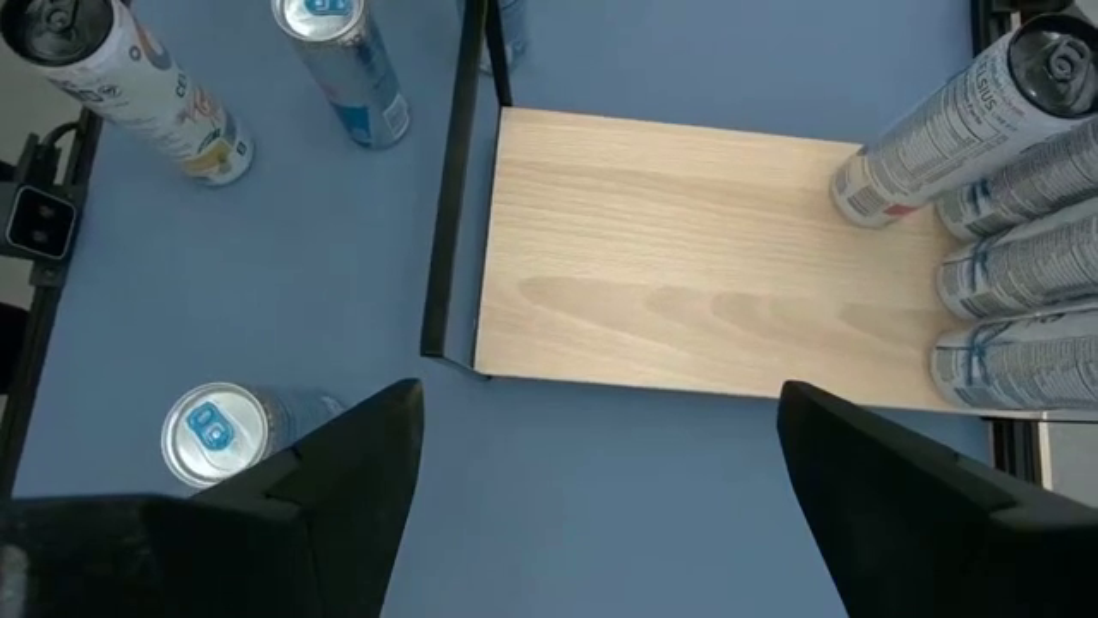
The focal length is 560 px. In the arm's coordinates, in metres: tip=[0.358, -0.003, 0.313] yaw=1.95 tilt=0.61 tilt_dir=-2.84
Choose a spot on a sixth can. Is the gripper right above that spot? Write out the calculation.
Sixth can: at (349, 42)
Going straight down, the gripper lands at: (547, 438)
Gap right in the picture ≈ -0.122 m
Gap up in the picture ≈ 0.222 m
Picture right, in the arm's axes = (cos(yaw), sin(yaw)) = (cos(1.95), sin(1.95)) = (-0.370, 0.929)
Picture up, in the arm's axes = (-sin(yaw), cos(yaw)) = (-0.929, -0.370)
Move = gap right × picture right + gap up × picture up = -0.122 × (-0.370, 0.929) + 0.222 × (-0.929, -0.370) = (-0.161, -0.195) m
Goal = tip + move = (0.358, -0.003) + (-0.161, -0.195) = (0.197, -0.198) m
Distance to move = √((-0.161)² + (-0.195)²) = 0.253 m
Lined up (within 0.02 m)? 0.253 ≥ 0.02, so no
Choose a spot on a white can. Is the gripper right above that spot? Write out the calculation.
White can: at (1023, 272)
Going straight down, the gripper lands at: (547, 438)
Gap right in the picture ≈ 0.285 m
Gap up in the picture ≈ 0.096 m
Picture right, in the arm's axes = (cos(yaw), sin(yaw)) = (cos(1.95), sin(1.95)) = (-0.370, 0.929)
Picture up, in the arm's axes = (-sin(yaw), cos(yaw)) = (-0.929, -0.370)
Move = gap right × picture right + gap up × picture up = 0.285 × (-0.370, 0.929) + 0.096 × (-0.929, -0.370) = (-0.195, 0.229) m
Goal = tip + move = (0.358, -0.003) + (-0.195, 0.229) = (0.163, 0.226) m
Distance to move = √((-0.195)² + 0.229²) = 0.301 m
Lined up (within 0.02 m)? 0.301 ≥ 0.02, so no
